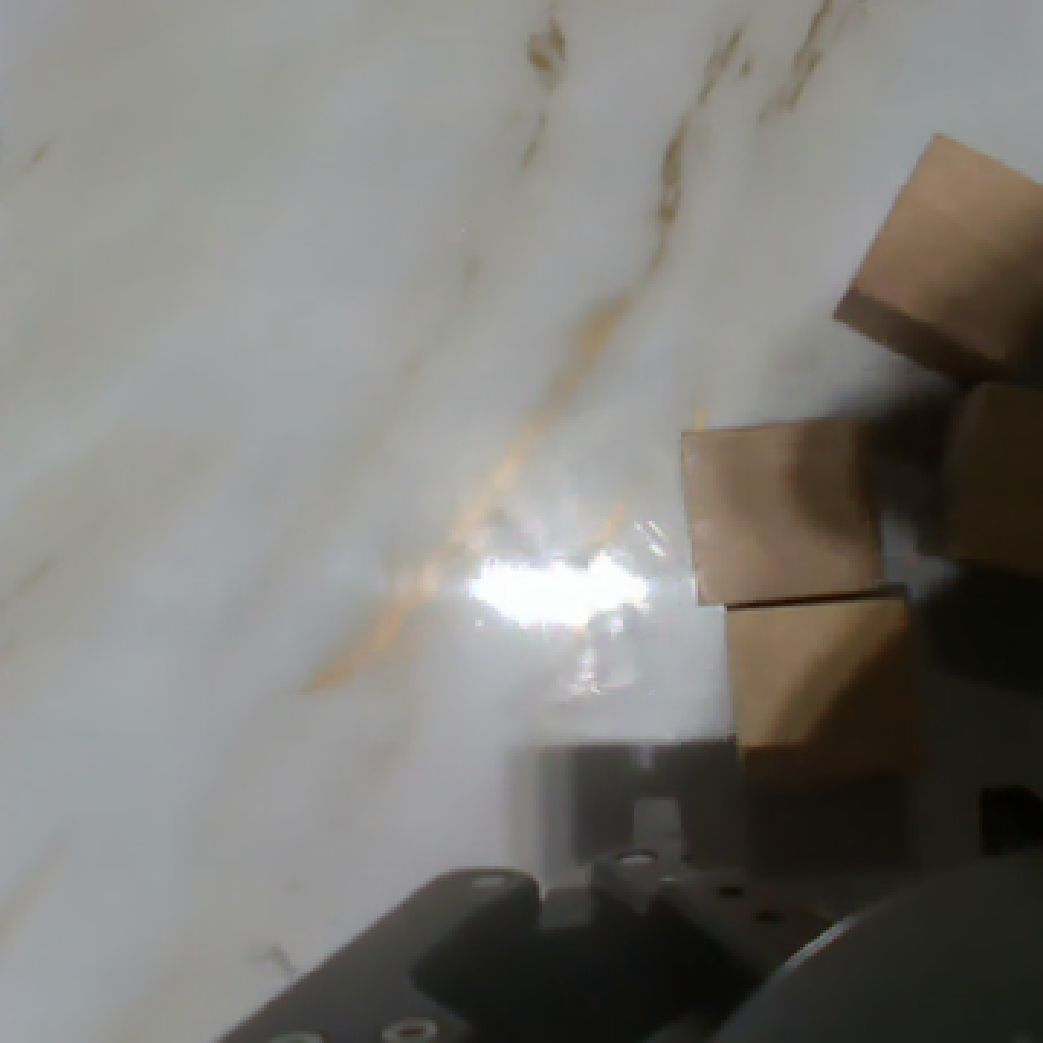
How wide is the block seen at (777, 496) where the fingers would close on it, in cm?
3.0 centimetres

